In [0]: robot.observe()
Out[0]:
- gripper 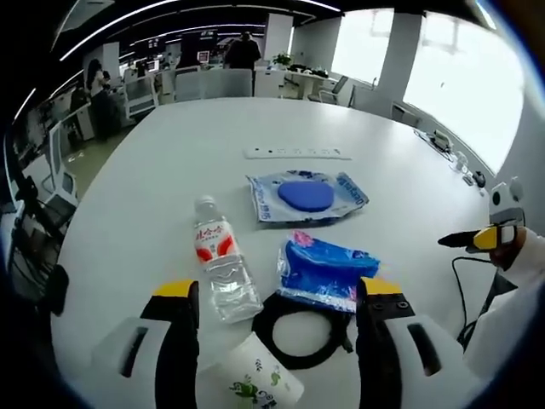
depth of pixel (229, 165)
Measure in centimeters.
37.6 cm
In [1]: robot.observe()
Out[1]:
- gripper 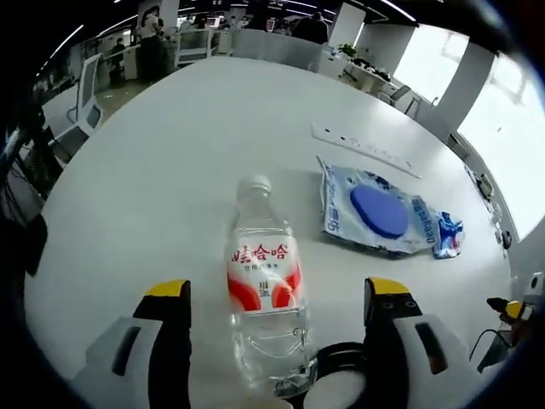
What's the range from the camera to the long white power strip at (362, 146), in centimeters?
32.3 cm
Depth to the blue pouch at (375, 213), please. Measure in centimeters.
20.5 cm
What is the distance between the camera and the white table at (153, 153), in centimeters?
20.2 cm
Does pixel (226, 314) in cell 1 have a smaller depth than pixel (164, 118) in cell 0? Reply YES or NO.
YES
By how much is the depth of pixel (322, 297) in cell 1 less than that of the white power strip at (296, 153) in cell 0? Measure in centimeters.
29.2 cm
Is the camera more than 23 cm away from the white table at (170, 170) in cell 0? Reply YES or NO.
YES
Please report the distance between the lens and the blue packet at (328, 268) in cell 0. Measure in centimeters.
20.1 cm
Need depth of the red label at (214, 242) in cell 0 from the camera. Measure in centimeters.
18.4 cm
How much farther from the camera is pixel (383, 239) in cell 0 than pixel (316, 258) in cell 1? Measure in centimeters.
11.4 cm
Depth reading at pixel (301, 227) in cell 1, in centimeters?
18.7 cm
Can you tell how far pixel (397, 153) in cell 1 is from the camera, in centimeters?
36.1 cm
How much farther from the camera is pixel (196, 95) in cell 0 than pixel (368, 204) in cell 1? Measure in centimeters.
57.3 cm
